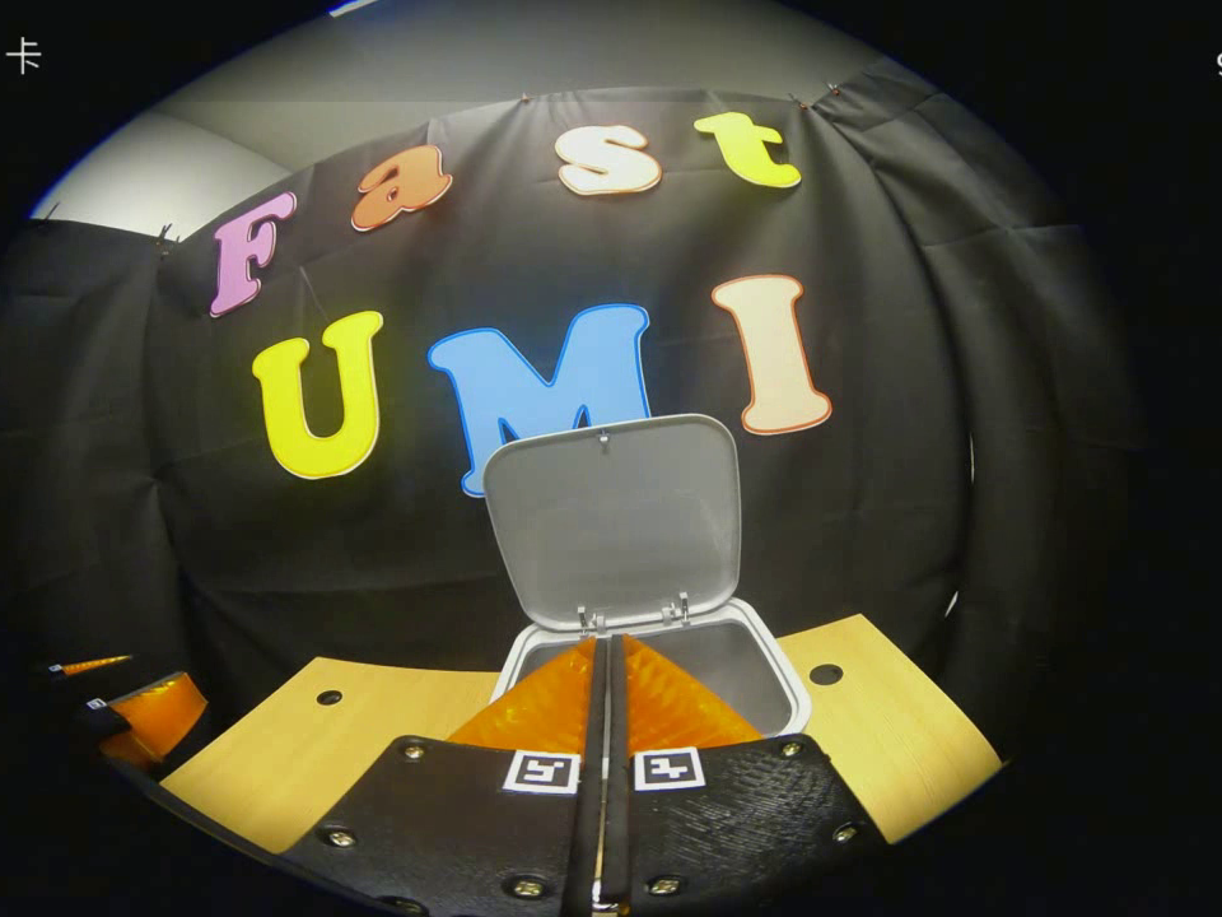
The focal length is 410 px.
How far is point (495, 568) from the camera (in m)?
0.61
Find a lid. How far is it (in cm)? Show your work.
Position in the image: (615, 504)
Edges: (498, 542), (740, 506)
Size in pixels = √((740 - 498)² + (542 - 506)²) = 245 px
Real size ≈ 19.3 cm
Depth = focal length × real size / size in pixels = 410 × 19.3 / 245 = 32.3 cm
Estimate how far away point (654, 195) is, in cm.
52.4
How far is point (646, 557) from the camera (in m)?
0.32
